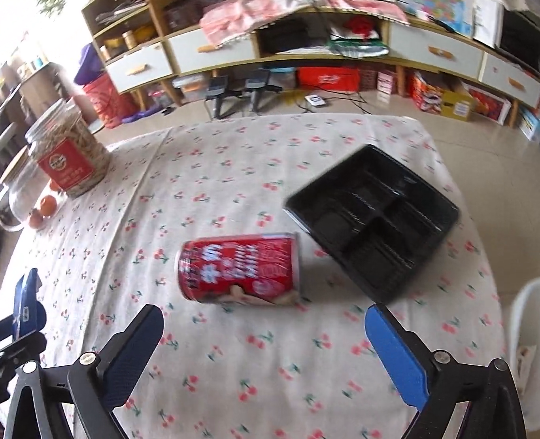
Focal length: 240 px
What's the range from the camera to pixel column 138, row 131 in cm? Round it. 107
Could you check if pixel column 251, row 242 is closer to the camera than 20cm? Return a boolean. True
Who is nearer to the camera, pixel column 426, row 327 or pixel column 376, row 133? pixel column 426, row 327
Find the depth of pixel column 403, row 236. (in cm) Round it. 17
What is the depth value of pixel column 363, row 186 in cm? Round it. 23
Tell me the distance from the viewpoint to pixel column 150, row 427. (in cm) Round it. 13
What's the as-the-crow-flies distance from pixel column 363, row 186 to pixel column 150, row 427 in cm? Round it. 30
